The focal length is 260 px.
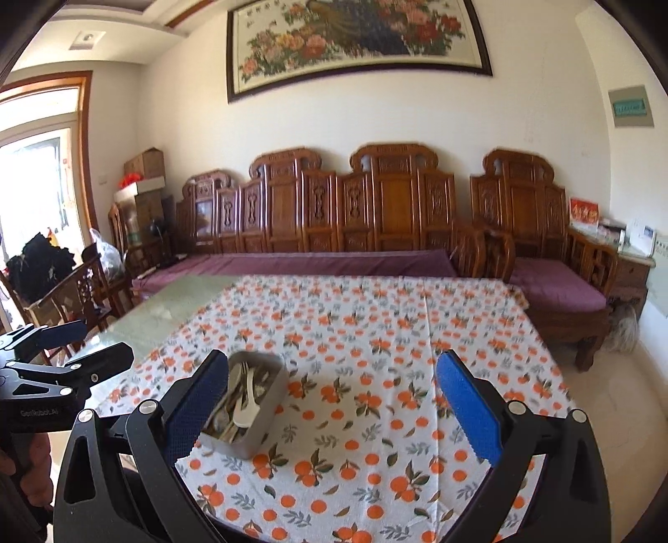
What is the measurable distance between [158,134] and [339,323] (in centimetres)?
243.1

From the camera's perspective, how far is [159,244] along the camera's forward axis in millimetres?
1692

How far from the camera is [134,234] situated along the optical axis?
160.8cm

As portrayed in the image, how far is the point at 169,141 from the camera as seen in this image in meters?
1.69

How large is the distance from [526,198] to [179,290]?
1.89 metres

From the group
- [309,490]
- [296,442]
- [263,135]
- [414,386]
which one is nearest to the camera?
[309,490]

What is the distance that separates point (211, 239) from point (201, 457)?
177.3 centimetres

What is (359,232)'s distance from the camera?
1.49 meters

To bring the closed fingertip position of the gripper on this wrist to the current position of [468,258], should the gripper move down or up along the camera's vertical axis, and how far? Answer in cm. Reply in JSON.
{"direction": "up", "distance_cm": 13.6}

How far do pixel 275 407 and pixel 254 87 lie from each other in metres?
1.90

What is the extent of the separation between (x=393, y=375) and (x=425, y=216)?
113.7 centimetres

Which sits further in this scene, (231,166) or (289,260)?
(231,166)

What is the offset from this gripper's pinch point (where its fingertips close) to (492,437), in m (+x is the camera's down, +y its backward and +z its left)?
(0.014, 0.069, -0.051)

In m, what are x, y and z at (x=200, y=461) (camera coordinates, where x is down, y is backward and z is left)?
(0.287, -0.295, 0.211)

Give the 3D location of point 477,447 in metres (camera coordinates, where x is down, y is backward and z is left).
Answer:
(0.059, -0.067, -0.052)

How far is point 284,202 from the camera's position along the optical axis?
1587mm

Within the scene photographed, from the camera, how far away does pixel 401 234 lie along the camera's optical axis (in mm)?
1425

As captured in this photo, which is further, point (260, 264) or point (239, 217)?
point (239, 217)

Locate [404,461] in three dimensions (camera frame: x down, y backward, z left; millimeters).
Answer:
(258, -294, -104)

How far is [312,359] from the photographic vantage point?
53.0 centimetres

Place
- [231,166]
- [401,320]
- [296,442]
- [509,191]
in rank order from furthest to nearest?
[231,166], [509,191], [401,320], [296,442]

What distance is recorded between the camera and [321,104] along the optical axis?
1.35 meters

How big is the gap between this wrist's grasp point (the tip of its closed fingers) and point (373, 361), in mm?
408

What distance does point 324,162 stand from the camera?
1.50 m

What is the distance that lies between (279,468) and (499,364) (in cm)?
45.7

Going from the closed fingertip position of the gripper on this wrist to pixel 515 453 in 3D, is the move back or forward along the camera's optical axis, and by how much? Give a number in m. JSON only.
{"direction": "back", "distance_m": 0.084}

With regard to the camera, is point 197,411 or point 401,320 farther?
point 401,320
